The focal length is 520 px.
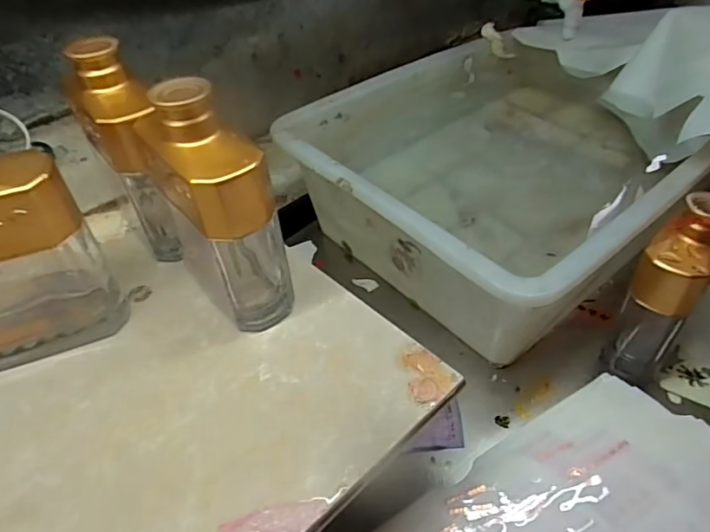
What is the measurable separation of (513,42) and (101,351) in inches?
26.50

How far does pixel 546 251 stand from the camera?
1.810 feet

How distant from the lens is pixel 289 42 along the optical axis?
816mm

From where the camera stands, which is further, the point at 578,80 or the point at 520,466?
the point at 578,80

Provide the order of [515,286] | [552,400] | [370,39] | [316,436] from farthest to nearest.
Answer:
[370,39] > [552,400] > [515,286] > [316,436]

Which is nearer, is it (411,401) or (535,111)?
(411,401)

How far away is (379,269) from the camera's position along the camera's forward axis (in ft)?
1.90

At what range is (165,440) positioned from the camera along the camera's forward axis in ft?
1.11

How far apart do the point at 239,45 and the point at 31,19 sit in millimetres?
261

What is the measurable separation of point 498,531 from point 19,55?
685mm

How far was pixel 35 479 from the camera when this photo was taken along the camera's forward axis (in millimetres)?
325

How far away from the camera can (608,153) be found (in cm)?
65.8

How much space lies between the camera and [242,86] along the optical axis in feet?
2.61

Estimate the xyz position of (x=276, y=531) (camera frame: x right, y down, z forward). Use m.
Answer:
(-0.043, 0.147, 0.292)

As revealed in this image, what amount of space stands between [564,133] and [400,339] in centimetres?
45.3

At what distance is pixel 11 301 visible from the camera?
39.7 cm

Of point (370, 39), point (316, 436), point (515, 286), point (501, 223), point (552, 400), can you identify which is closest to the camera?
point (316, 436)

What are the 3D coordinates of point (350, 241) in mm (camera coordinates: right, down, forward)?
(-4, -29, 607)

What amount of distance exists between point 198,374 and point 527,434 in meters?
0.28

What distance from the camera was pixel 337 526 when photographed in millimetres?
409

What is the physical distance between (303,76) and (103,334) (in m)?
0.59

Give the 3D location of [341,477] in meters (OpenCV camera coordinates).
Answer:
(-0.008, 0.125, 0.310)

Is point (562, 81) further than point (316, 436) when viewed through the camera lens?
Yes
